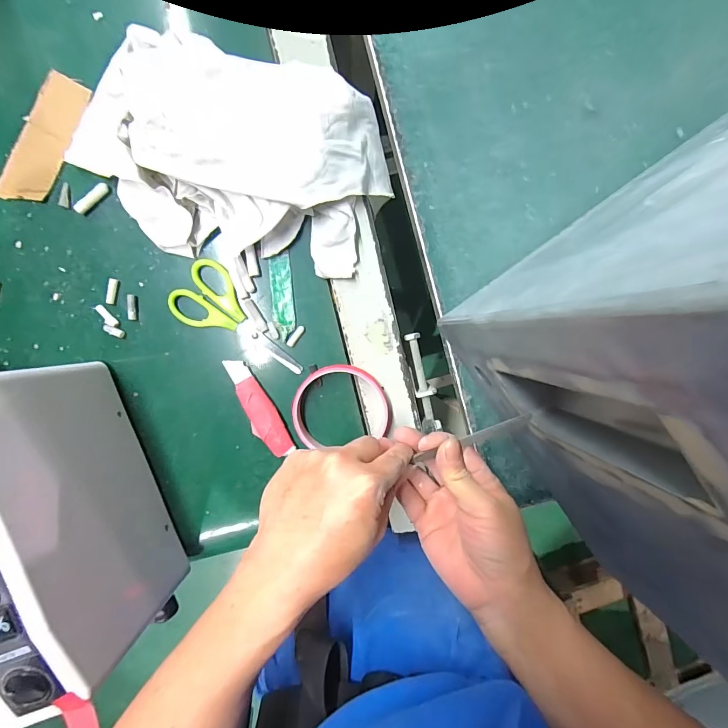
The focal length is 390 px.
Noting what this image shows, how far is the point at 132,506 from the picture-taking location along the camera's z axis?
1.059ft

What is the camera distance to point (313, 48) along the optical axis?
1.094 ft

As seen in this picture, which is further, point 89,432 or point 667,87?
point 667,87

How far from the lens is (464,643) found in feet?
0.913

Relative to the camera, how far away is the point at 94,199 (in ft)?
1.110

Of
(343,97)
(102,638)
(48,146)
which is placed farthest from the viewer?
(48,146)

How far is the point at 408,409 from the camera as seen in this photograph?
0.358 metres

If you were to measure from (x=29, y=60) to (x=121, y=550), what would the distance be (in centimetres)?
42.0

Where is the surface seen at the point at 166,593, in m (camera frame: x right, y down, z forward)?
(-0.162, 0.188, 0.319)

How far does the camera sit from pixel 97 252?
0.349 meters

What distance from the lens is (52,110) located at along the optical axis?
13.06 inches

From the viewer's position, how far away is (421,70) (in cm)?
35.3

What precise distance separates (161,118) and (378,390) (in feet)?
0.871

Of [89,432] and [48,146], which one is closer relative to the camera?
[89,432]

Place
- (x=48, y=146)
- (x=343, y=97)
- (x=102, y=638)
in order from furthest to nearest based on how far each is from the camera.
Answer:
(x=48, y=146)
(x=343, y=97)
(x=102, y=638)

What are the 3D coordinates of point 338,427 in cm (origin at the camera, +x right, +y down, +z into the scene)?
(-2.4, 6.0, 36.5)

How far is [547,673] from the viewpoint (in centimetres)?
22.2

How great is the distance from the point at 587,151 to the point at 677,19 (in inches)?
5.78

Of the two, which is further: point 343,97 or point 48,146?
point 48,146

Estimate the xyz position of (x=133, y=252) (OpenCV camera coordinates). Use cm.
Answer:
(-20.8, -10.1, 35.1)

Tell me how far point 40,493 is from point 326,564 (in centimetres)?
19.1

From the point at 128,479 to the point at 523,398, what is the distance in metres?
0.329

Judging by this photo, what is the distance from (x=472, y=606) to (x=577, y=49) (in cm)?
47.4
